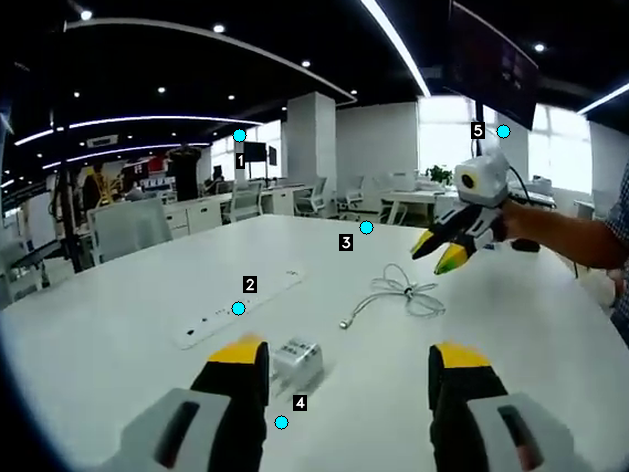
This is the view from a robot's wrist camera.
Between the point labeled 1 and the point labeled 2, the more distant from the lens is the point labeled 1.
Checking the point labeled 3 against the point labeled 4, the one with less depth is the point labeled 4.
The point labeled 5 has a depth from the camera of 2.97 meters.
